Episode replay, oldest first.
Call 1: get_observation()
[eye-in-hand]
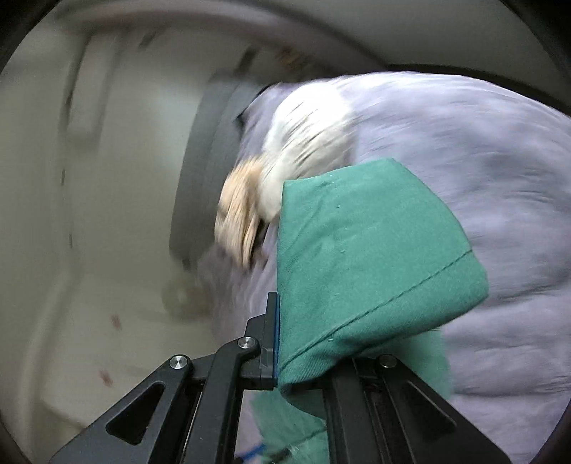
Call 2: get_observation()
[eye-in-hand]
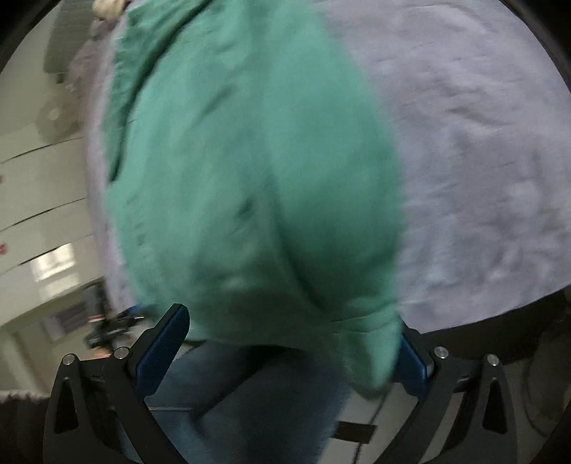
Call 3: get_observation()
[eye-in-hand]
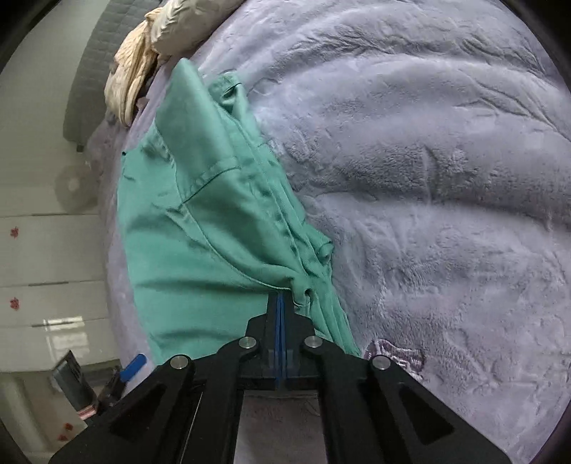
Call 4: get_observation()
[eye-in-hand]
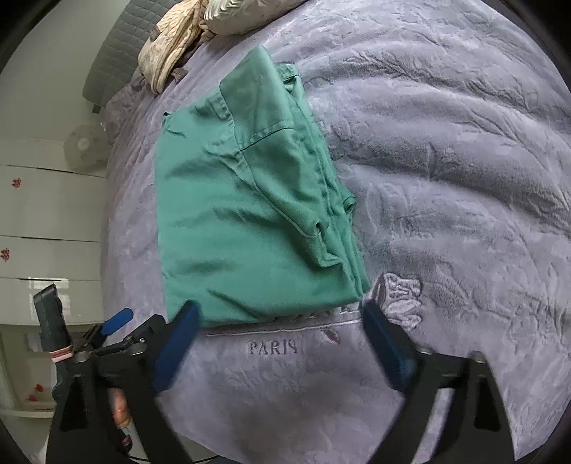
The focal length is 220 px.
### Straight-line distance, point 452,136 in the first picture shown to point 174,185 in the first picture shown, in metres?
around 1.76m

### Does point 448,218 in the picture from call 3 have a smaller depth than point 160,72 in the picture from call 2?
yes

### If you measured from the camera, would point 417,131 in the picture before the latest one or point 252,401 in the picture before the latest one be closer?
point 417,131 in the picture before the latest one

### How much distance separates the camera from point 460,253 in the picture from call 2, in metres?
around 0.09m

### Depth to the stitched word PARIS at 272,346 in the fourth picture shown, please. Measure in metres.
around 0.20m

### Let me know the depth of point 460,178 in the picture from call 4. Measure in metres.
around 0.12m

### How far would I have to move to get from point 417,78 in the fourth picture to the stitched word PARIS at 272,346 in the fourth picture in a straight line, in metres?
around 0.30m

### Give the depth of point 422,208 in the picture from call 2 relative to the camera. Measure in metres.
around 0.10m

